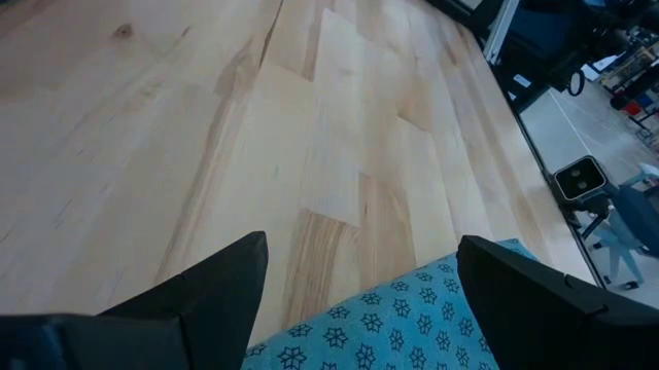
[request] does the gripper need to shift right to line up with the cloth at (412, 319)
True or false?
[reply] True.
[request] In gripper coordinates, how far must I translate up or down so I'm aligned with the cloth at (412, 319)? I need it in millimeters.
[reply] In the tool frame, the vertical correction needed to align with the cloth at (412, 319) is 61 mm down.
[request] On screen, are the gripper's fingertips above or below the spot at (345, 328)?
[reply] The gripper's fingertips appear above the spot at (345, 328) in the image.
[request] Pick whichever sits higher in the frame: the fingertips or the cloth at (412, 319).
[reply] The fingertips are higher in the frame.
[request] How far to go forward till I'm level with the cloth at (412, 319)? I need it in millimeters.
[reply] The remaining forward travel before the fingers are even with the cloth at (412, 319) is 35 mm.
